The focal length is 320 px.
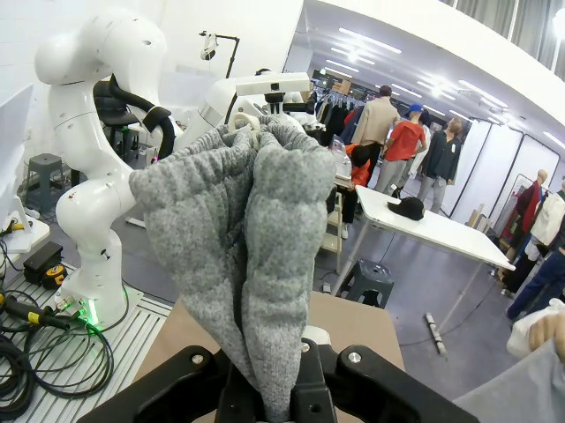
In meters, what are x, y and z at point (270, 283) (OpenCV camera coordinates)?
(-0.003, 0.015, 0.078)

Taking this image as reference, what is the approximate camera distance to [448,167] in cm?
402.0

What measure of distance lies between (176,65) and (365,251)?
326.8cm

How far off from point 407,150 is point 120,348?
3725 mm

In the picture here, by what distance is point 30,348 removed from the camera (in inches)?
21.78

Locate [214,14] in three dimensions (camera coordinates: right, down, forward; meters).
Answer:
(-0.844, -2.580, 3.341)

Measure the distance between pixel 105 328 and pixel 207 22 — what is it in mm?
3885

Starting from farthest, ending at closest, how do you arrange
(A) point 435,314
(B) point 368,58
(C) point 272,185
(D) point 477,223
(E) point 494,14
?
(B) point 368,58 > (D) point 477,223 > (E) point 494,14 > (A) point 435,314 > (C) point 272,185

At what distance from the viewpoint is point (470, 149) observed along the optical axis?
5.398 meters

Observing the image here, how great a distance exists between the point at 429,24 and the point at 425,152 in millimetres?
1700

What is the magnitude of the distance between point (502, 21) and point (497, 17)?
0.101 m

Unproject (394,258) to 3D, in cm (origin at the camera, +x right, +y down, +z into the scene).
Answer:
(123.3, 41.5, 337.6)

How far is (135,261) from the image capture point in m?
2.102

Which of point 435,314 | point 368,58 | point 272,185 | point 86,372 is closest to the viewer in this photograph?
point 272,185

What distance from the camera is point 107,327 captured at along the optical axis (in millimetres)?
714

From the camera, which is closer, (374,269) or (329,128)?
(374,269)

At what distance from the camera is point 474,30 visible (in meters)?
2.963

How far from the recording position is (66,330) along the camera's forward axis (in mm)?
593

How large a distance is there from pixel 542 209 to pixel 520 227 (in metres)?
0.664

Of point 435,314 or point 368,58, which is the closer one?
point 435,314

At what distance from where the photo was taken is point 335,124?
3.820 metres

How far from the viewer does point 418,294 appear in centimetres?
278.8

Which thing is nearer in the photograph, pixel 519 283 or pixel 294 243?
pixel 294 243
